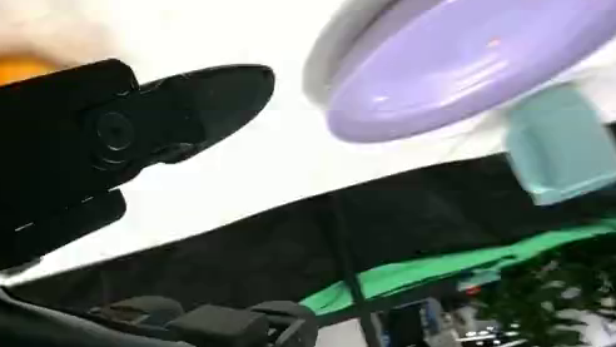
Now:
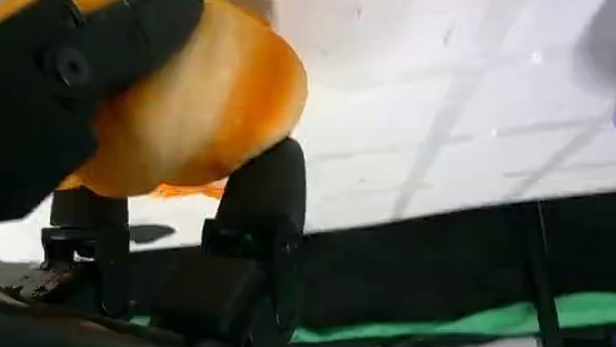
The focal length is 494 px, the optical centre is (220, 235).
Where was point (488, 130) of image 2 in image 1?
[272, 146]
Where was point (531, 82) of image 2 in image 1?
[286, 112]
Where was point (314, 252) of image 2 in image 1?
[166, 269]
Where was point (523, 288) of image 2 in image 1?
[336, 272]
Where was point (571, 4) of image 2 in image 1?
[291, 68]
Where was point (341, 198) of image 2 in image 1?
[180, 211]
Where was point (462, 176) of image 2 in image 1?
[265, 181]
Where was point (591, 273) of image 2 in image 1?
[378, 250]
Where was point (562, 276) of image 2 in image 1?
[360, 255]
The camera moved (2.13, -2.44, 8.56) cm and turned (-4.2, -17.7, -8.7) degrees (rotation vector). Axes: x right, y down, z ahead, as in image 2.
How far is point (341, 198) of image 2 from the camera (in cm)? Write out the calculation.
In image 1: (180, 211)
Lens distortion: small
With the camera's turn undone = (180, 211) rotated by (4.2, 17.7, 8.7) degrees = (342, 179)
Disparity in y = 179 - 198 = -19 px
Pixels from centre = 179 - 235 = -56 px
Depth = (focal length * move down - pixels from centre * move ahead) / disparity = (494 * (-2.44) - (-56) * 8.56) / (-19) = (-1205.36 - (-479.36)) / (-19) = -726 / (-19) = 38.2 cm
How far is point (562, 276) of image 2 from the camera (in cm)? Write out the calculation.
In image 1: (360, 255)
Lens distortion: small
With the camera's turn undone = (360, 255) rotated by (4.2, 17.7, 8.7) degrees = (543, 256)
Disparity in y = 256 - 276 = -20 px
Pixels from centre = 256 - 235 = 21 px
Depth = (focal length * move down - pixels from centre * move ahead) / disparity = (494 * (-2.44) - 21 * 8.56) / (-20) = (-1205.36 - 179.76) / (-20) = -1385.12 / (-20) = 69.3 cm
